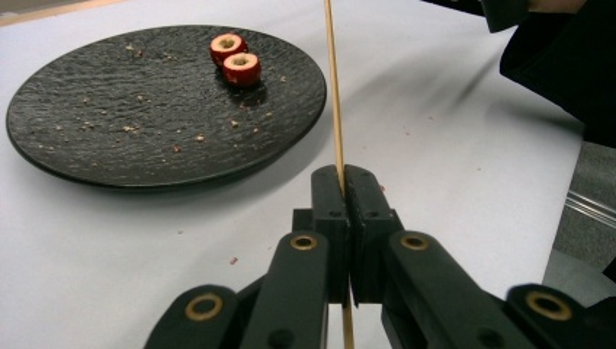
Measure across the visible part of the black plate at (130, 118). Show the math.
Physical span ≈ 19.8 cm
Edges: (7, 126), (324, 87)
Span in the image = sqrt((324 - 7)^2 + (126 - 87)^2) = 319 px
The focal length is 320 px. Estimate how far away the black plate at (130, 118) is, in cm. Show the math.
Depth = focal length * physical span / span in the image = 320 * 19.8 / 319 = 19.9 cm
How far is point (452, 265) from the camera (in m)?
0.062
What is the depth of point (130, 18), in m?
0.357
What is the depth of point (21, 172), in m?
0.190
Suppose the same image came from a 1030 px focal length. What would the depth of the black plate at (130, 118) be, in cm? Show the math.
Depth = focal length * physical span / span in the image = 1030 * 19.8 / 319 = 63.9 cm
